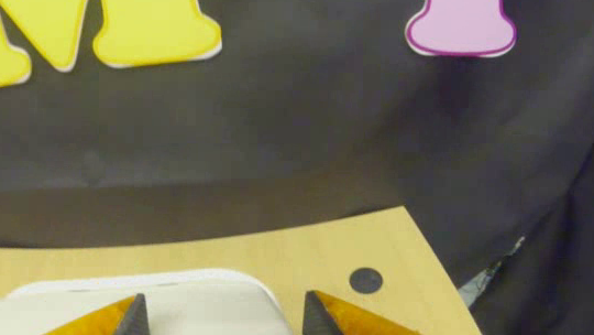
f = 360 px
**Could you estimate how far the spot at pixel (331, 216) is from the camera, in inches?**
24.2

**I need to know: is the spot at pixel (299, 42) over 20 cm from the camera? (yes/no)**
Yes

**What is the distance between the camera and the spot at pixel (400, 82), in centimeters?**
41.3

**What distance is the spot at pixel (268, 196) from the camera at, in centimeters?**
52.5

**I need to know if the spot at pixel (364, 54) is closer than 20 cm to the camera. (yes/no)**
No

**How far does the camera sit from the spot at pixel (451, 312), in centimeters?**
48.6

